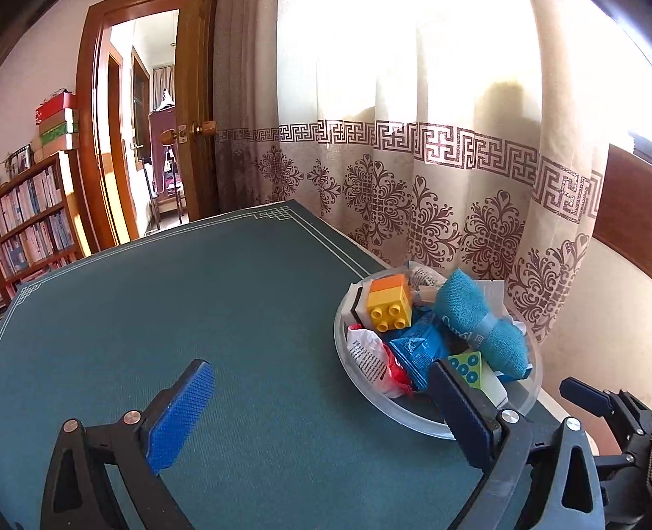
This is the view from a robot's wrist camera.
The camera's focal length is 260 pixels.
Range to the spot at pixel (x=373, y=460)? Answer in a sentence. From where the picture was taken, the spot at pixel (x=373, y=460) is about 15.4 cm away.
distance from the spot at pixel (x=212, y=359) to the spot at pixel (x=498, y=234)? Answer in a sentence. The real-world distance between the spot at pixel (x=212, y=359) and the spot at pixel (x=498, y=234) is approximately 38.9 cm.
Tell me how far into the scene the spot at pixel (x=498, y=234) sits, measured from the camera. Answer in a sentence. In camera coordinates, the spot at pixel (x=498, y=234) has a depth of 30.7 cm.
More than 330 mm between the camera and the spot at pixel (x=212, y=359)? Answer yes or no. no
